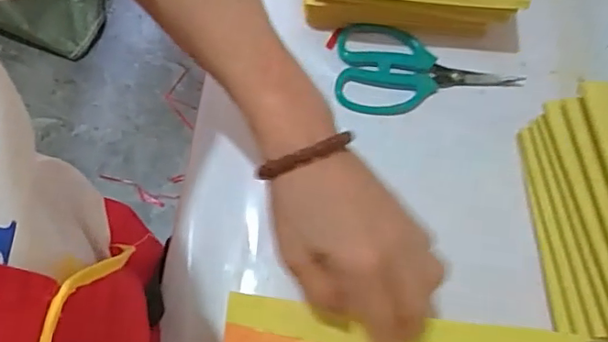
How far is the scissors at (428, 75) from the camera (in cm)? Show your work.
Edge pixels: (336, 79), (526, 79)
Physical span across the view: about 16.2 cm
Span in pixels = 526 - 336 = 190 px
Focal length: about 550 px
Distance = focal length * physical span / span in pixels = 550 * 16.2 / 190 = 46.9 cm
